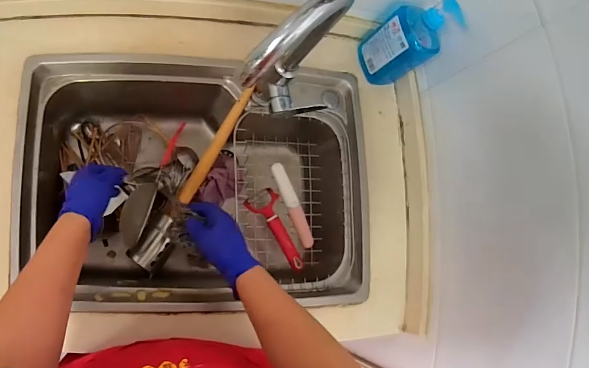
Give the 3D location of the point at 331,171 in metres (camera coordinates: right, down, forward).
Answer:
(0.071, -0.025, 0.769)

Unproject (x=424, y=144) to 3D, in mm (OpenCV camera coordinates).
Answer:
(255, -75, 744)

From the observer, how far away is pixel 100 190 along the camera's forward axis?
453mm

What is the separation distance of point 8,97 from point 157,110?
33.8cm

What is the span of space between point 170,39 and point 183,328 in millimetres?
482

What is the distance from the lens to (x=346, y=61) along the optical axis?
78.5 centimetres

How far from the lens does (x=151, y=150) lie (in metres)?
0.777

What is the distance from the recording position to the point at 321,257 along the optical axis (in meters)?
0.769

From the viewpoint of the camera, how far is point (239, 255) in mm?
508

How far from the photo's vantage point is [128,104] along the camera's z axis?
77.2cm

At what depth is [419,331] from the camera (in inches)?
27.52

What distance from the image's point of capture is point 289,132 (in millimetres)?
790

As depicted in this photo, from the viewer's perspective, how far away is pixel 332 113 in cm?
76.1

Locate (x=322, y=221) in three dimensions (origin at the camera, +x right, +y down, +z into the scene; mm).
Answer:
(54, 70, 770)
